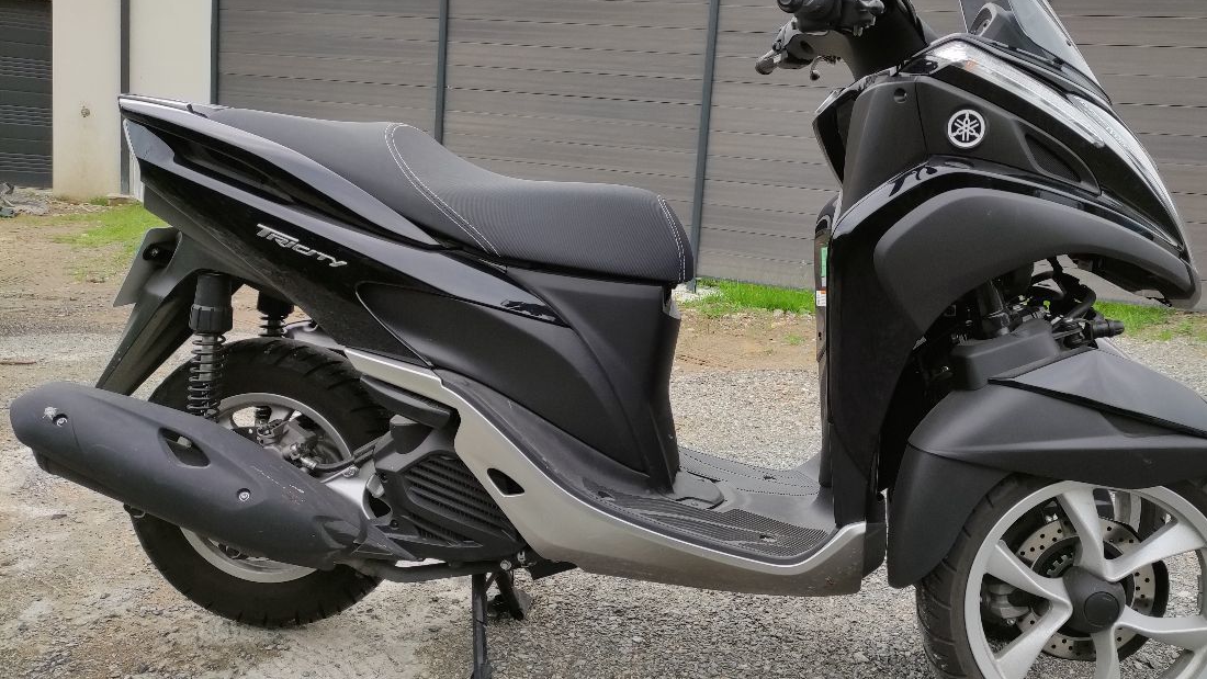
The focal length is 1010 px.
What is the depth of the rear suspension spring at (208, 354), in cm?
161.3
